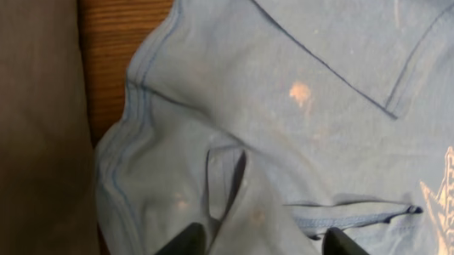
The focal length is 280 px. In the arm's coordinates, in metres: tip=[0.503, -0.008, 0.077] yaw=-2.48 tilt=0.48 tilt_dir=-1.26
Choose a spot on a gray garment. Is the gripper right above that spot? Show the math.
Gray garment: pixel (353, 83)
Where the gripper would land: (242, 192)
Gap right in the picture ≈ 0.074 m
Gap up in the picture ≈ 0.072 m
Picture right, in the arm's axes = (cos(yaw), sin(yaw)) = (cos(-2.48), sin(-2.48)) = (-0.789, -0.614)
Picture up, in the arm's axes = (-sin(yaw), cos(yaw)) = (0.614, -0.789)
Move = gap right × picture right + gap up × picture up = 0.074 × (-0.789, -0.614) + 0.072 × (0.614, -0.789) = (-0.014, -0.102) m
New position = tip + move = (0.503, -0.008) + (-0.014, -0.102) = (0.489, -0.110) m
Distance to move = √((-0.014)² + (-0.102)²) = 0.103 m
Lined up (within 0.02 m)? 0.103 ≥ 0.02, so no
